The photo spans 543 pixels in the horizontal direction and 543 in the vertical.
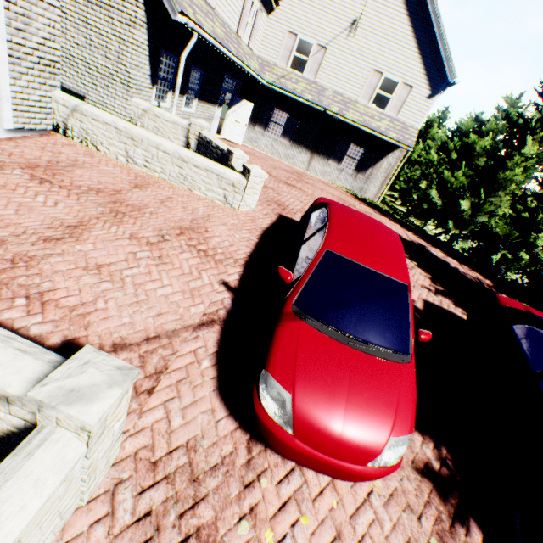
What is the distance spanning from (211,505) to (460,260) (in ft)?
39.6

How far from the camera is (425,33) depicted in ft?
44.2

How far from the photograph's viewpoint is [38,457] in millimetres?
1653

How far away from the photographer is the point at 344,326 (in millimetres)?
3271

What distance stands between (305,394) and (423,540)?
2.13m

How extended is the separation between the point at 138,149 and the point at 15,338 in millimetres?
5338

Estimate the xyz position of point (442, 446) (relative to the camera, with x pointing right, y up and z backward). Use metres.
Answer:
(2.40, -2.46, -3.81)

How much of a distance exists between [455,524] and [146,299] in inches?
185

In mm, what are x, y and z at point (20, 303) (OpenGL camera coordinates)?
(-2871, -364, -3109)

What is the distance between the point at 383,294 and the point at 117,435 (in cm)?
323

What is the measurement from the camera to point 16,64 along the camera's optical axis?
520cm

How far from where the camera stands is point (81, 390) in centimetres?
173

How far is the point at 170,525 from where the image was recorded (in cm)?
237

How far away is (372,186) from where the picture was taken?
55.4 ft

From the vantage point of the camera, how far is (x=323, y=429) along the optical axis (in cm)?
259

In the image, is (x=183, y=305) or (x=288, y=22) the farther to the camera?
(x=288, y=22)

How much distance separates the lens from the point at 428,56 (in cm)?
1380

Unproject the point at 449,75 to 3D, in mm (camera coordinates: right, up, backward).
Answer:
(8915, 9851, -13617)

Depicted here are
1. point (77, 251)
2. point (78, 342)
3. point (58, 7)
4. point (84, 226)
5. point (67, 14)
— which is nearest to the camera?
point (78, 342)

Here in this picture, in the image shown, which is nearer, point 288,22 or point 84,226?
point 84,226

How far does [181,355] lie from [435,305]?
611cm

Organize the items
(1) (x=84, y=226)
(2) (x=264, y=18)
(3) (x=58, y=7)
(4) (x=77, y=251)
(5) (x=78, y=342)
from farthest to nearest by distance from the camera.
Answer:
(2) (x=264, y=18) → (3) (x=58, y=7) → (1) (x=84, y=226) → (4) (x=77, y=251) → (5) (x=78, y=342)

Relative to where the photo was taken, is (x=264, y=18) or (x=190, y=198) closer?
(x=190, y=198)
